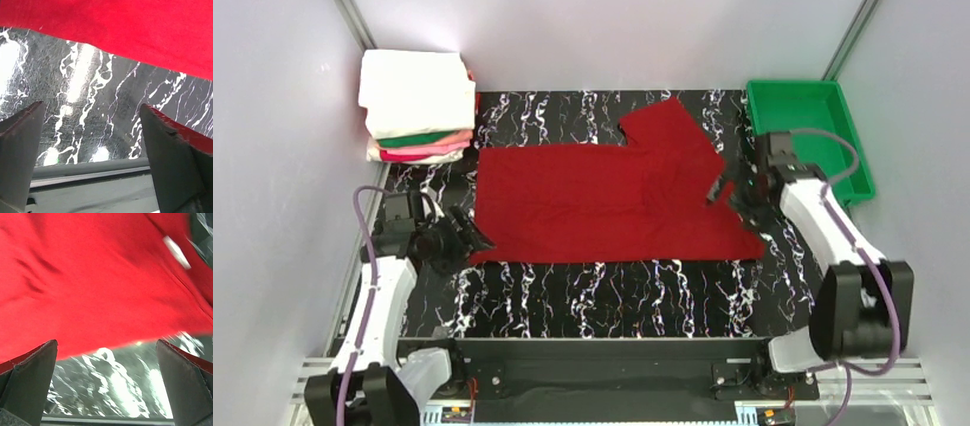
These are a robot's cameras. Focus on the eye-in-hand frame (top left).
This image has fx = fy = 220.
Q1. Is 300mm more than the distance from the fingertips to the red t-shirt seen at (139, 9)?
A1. Yep

